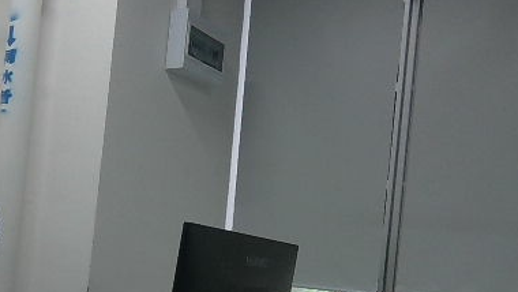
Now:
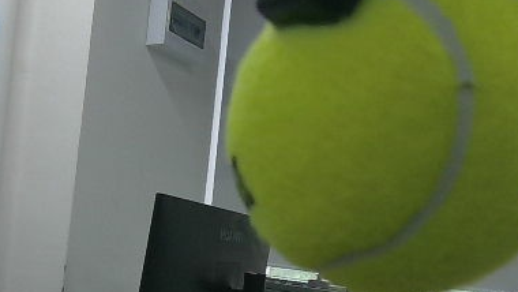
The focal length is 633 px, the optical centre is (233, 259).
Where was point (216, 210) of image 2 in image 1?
[241, 237]
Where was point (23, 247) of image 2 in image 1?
[46, 270]
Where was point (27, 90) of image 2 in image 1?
[50, 115]
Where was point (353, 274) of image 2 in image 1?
moved
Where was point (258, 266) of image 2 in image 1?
out of view
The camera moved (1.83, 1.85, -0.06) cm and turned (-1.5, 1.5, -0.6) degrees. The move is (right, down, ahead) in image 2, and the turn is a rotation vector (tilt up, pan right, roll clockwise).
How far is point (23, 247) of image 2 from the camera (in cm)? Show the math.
Same point in image 1: (46, 270)
Lens distortion: small
With the camera's turn undone = (46, 270) rotated by (1.5, -1.5, 0.6) degrees = (28, 251)
Shift in x = 28 - 23 = 5 px, too small to triangulate
Depth ~ 232.8 cm
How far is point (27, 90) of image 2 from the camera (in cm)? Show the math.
Same point in image 1: (50, 115)
Lens distortion: small
With the camera's turn undone = (50, 115) rotated by (1.5, -1.5, 0.6) degrees = (32, 94)
Shift in x = 32 - 27 = 5 px, too small to triangulate
Depth ~ 234.4 cm
